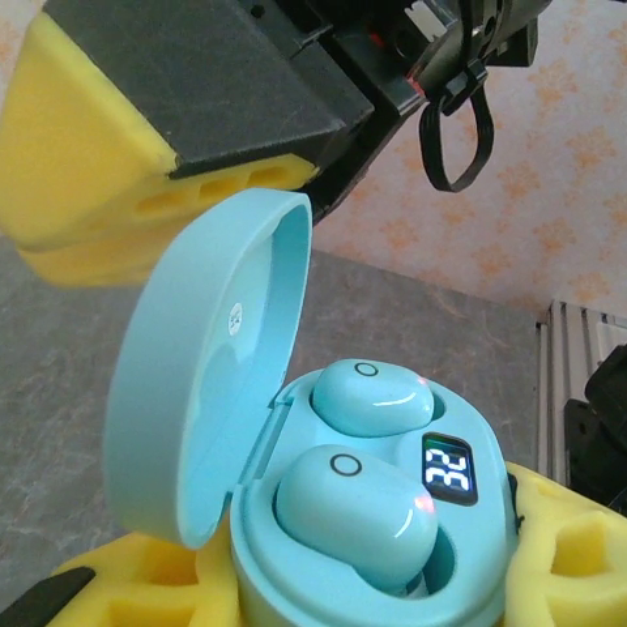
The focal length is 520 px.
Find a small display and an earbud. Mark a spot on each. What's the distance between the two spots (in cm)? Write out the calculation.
Small display: pixel (447, 456), depth ≈ 8.1 cm
Earbud: pixel (346, 503), depth ≈ 6.1 cm
Gap across the image ≈ 1.5 cm
Depth gap = 8.1 − 6.1 = 2.0 cm
Distance = √(gap across the image² + depth gap²) = √(1.5² + 2.0²) = 2.5 cm
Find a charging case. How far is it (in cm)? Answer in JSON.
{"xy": [207, 430], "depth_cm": 7.7}
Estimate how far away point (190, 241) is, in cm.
5.7
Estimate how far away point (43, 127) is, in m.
0.091
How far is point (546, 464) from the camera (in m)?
0.507
